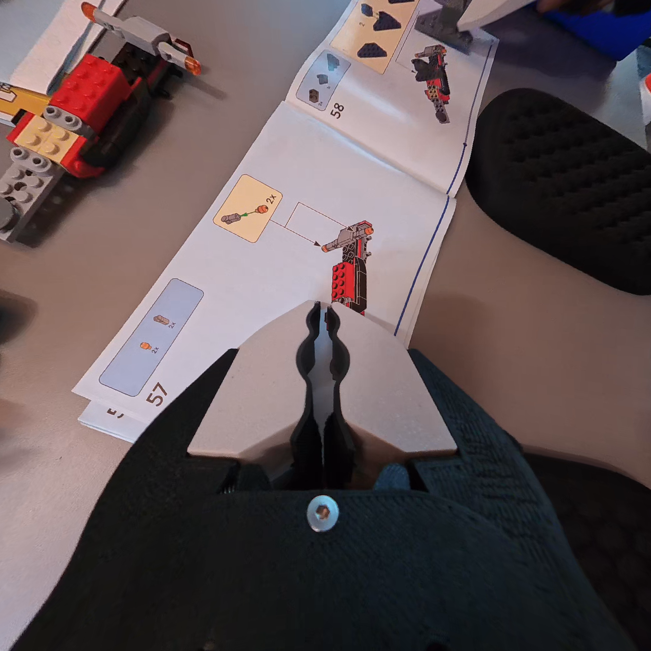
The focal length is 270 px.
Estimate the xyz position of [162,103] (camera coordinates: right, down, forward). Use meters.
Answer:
(-0.094, -0.128, 0.157)

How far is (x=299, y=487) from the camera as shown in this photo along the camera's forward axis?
124 millimetres

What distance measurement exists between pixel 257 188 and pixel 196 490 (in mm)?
151

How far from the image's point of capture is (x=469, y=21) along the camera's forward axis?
20.7cm

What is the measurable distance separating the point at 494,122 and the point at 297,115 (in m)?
0.139

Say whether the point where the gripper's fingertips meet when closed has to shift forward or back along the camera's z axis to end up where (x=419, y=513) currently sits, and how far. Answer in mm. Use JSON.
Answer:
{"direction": "back", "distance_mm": 94}

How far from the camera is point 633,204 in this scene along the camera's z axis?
19.5 cm

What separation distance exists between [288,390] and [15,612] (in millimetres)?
128

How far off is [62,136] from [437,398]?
18.7cm

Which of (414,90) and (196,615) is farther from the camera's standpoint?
(414,90)

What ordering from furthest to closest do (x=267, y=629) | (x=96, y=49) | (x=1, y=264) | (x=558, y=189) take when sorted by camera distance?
1. (x=558, y=189)
2. (x=96, y=49)
3. (x=1, y=264)
4. (x=267, y=629)

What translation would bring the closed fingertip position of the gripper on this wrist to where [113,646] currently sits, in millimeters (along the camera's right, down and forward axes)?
(-28, 52, -107)

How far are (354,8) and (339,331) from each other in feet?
0.894

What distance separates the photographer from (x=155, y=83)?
0.153 meters

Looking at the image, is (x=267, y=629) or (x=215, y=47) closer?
(x=267, y=629)

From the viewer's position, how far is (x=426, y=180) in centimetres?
18.3

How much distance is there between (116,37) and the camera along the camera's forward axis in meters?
0.160

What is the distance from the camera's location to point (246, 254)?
14.6 centimetres

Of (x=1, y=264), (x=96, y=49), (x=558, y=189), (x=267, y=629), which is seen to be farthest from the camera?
(x=558, y=189)

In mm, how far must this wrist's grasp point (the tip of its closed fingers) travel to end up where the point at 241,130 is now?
120

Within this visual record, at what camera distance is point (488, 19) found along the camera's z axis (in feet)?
0.667

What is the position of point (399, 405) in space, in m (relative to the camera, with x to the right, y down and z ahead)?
(0.020, 0.022, 0.075)

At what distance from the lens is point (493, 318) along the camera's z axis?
6.71 inches

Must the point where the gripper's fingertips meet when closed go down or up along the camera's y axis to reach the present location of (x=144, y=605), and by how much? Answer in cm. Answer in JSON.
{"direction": "down", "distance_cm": 5.0}

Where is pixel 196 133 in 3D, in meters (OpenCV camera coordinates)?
(-0.074, -0.110, 0.157)

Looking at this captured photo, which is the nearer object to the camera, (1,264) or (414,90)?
(1,264)

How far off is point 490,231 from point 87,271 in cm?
23.5
